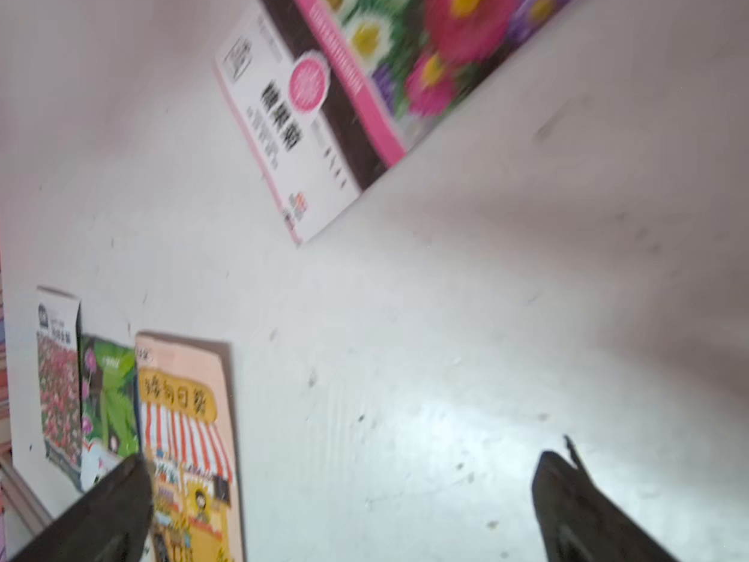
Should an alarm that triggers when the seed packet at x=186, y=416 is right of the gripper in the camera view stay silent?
yes

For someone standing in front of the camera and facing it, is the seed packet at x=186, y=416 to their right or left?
right

